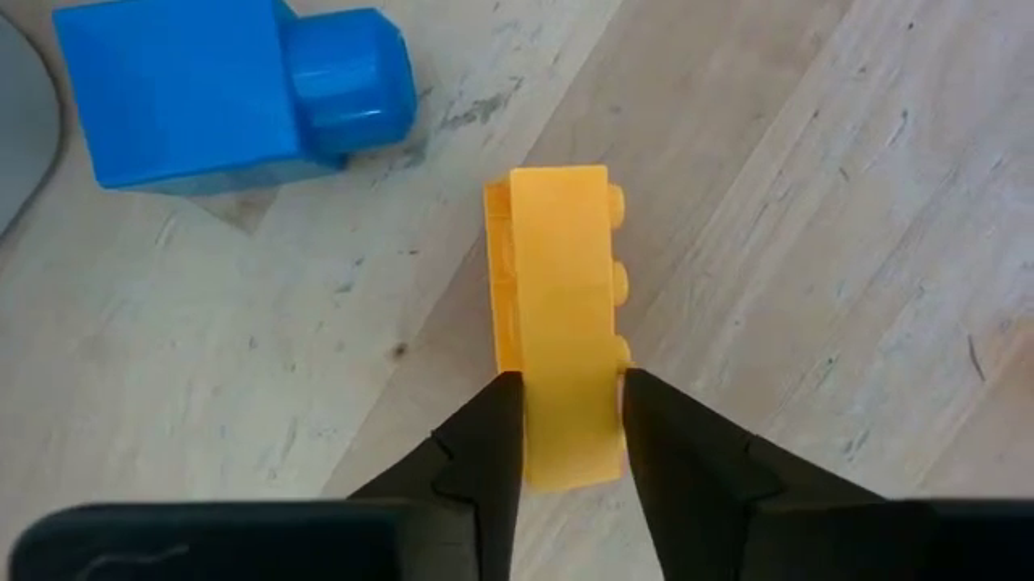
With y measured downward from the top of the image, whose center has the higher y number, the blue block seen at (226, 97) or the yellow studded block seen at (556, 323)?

the yellow studded block

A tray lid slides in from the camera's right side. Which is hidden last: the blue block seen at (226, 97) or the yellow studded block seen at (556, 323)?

the blue block

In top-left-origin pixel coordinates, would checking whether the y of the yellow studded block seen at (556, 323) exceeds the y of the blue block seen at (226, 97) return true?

yes

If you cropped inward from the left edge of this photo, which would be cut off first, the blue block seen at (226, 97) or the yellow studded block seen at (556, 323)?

the blue block

